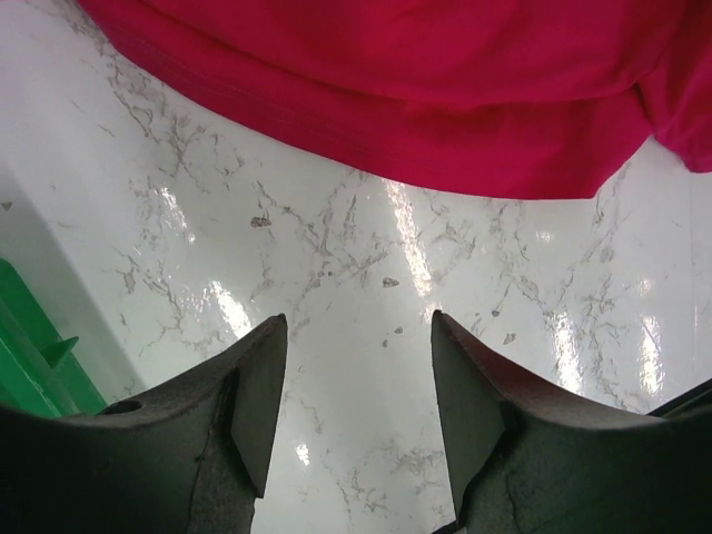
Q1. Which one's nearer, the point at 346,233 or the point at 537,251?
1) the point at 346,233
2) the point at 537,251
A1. 1)

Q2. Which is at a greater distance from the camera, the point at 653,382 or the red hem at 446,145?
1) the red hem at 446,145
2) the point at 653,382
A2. 2)

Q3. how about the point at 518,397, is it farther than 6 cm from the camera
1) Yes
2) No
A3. 1)

